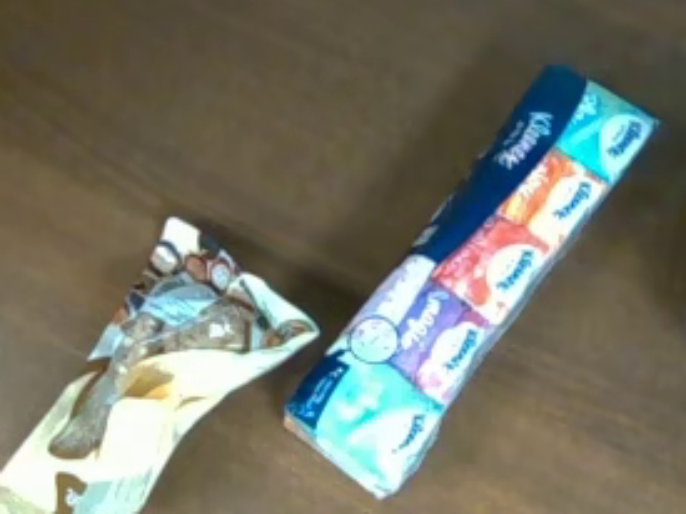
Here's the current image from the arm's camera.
Input: Straight-line distance, the gold snack wrapper at (205, 330) to the colourful tissue pack at (377, 392)? (Unit: mm) Roughly is fine.
Output: 97
Input: Grasp planning: width of the colourful tissue pack at (377, 392)? (Unit: mm) Roughly is fine.
Output: 66
